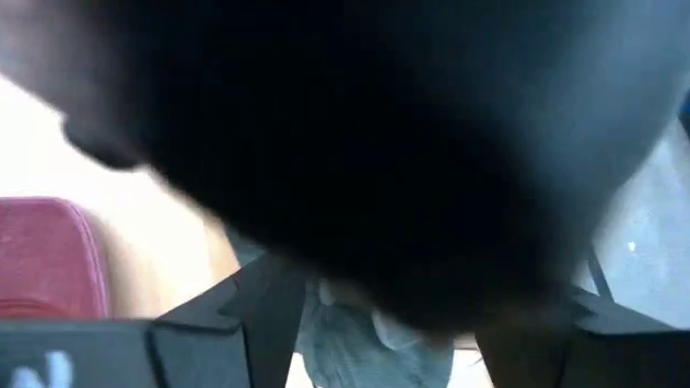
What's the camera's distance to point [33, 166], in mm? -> 281 mm
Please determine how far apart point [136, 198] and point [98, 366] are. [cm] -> 30.8 cm
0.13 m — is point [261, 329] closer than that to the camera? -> Yes
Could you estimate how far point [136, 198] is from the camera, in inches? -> 11.9 in
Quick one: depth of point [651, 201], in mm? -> 1836 mm
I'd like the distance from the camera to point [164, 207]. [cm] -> 30.7 cm
